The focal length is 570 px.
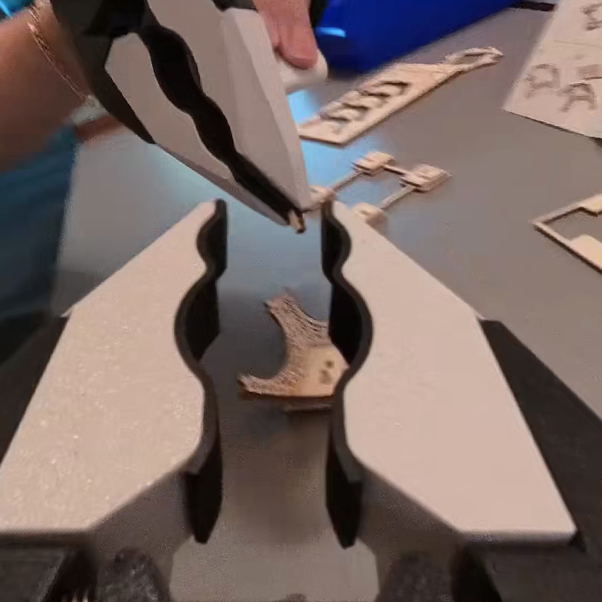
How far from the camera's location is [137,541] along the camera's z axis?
0.226 feet

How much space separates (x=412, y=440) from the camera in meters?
0.076

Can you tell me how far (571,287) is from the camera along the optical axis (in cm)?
28.3

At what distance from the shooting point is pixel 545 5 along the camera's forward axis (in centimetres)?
65.6

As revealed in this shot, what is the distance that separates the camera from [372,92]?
582mm

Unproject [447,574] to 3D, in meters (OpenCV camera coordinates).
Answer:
(0.015, 0.028, 0.062)

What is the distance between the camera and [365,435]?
76 millimetres

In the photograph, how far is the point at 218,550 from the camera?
0.228 metres

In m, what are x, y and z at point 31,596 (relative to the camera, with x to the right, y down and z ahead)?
(-0.027, 0.029, 0.058)

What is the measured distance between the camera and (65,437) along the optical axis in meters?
0.073

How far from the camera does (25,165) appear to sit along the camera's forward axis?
381.6 centimetres
